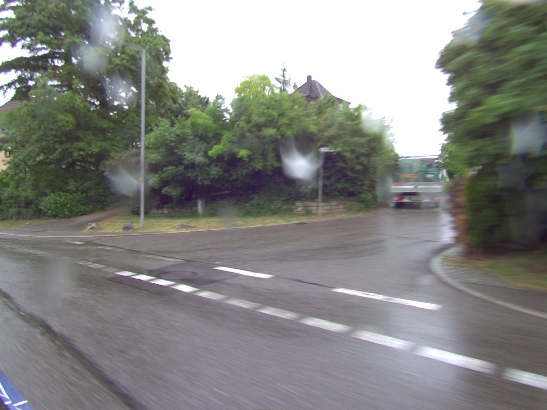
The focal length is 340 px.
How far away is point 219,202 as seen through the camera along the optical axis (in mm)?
18580

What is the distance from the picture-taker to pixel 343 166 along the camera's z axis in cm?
1521

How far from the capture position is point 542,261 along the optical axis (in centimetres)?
632

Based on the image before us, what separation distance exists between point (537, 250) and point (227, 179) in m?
13.3

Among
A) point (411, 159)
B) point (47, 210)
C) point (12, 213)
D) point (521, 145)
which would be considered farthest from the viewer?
point (12, 213)

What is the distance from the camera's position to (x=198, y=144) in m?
18.0

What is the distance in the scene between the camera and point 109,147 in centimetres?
2136

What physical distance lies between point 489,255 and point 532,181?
1964mm

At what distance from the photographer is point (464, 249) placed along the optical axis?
8.40 m

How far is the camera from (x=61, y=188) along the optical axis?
2235 cm

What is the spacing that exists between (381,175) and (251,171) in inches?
283

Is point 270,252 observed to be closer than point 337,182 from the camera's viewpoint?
Yes

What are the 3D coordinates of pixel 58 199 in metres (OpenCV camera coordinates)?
(-14.01, -0.37, 21.83)

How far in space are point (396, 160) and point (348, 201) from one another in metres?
3.75

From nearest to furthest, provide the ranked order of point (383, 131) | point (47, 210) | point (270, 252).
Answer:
point (270, 252) → point (383, 131) → point (47, 210)

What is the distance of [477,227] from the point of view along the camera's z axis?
690 centimetres

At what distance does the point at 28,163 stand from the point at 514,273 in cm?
2540

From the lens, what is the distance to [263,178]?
57.7ft

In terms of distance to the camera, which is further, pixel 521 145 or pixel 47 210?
pixel 47 210

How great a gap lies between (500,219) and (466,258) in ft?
4.10

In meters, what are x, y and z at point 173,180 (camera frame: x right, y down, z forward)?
(-5.41, -1.29, 18.20)

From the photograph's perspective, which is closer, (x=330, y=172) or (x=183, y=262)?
(x=330, y=172)

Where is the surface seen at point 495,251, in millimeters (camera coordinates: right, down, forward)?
(4672, 945, 7316)
